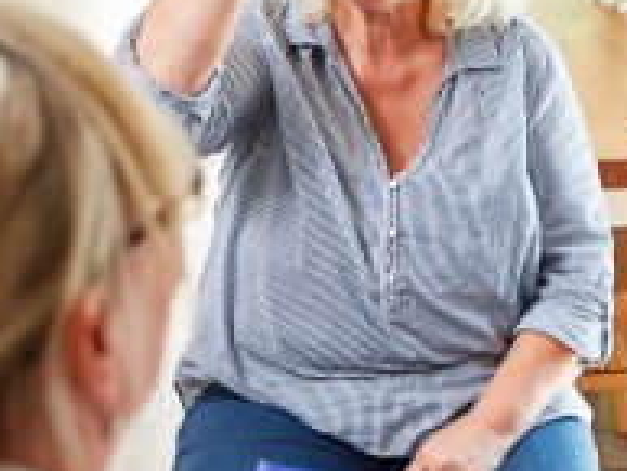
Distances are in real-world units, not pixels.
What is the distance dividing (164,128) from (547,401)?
1.28 m

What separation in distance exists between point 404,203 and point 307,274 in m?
0.13

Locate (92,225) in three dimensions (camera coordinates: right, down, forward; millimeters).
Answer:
(-96, -5, 975)

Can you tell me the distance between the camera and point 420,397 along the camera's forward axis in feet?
7.40

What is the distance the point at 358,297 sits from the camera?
7.42 feet

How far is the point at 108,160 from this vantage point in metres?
0.98

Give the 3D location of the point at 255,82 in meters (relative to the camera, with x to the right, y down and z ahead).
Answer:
(-0.06, -0.16, 2.28)

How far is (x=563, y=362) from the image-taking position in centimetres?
226

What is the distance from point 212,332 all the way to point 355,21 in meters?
0.36

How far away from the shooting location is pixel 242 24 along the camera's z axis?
2.31 m

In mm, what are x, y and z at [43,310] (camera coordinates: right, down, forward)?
(-116, 32, 971)

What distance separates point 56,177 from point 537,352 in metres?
1.34

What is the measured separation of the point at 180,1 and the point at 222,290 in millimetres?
333

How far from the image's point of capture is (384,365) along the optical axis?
2.28 metres

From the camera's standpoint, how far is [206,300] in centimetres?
233

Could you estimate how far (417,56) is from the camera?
2.33 m

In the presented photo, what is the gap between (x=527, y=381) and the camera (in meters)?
2.24

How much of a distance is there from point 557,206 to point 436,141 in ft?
0.52
